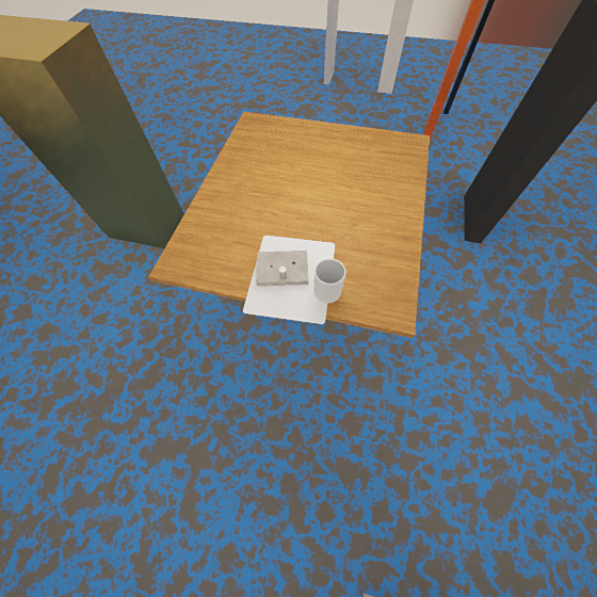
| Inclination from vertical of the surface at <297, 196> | 90 deg |
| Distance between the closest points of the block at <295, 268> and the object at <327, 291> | 2.4cm |
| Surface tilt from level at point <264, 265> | 1 deg |
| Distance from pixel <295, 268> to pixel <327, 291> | 18.3cm |
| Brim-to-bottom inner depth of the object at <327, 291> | 12.4cm |
